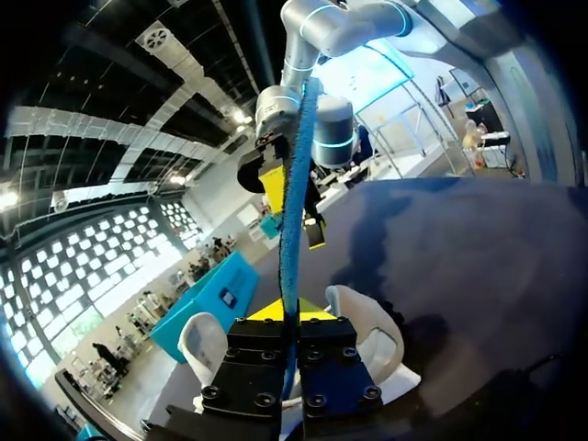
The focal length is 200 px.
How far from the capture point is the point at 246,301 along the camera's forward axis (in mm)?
554

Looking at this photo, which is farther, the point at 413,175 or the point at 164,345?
the point at 413,175

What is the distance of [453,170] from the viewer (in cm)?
163.3

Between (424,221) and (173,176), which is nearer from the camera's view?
(424,221)

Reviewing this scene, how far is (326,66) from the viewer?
4.766ft

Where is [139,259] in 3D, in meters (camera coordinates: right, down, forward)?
(-6.118, 1.374, 5.889)

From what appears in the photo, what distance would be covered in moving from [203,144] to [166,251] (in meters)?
4.882

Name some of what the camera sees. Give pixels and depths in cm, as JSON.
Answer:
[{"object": "shoe", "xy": [367, 331], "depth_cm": 10.6}, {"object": "insole", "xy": [294, 184], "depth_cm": 7.6}]

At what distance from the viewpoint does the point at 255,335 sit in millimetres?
72

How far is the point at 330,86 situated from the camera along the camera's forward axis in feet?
5.126

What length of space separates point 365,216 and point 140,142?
6451 millimetres

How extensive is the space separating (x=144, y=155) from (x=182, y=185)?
310.2 centimetres

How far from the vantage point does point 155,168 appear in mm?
6176

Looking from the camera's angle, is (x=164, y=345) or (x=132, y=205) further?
(x=132, y=205)

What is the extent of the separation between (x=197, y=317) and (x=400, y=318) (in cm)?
21.9

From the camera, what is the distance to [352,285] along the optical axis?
0.316m

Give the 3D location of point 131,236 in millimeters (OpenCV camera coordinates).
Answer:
(-6646, 474, 5998)

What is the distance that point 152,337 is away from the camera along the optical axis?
41.0cm
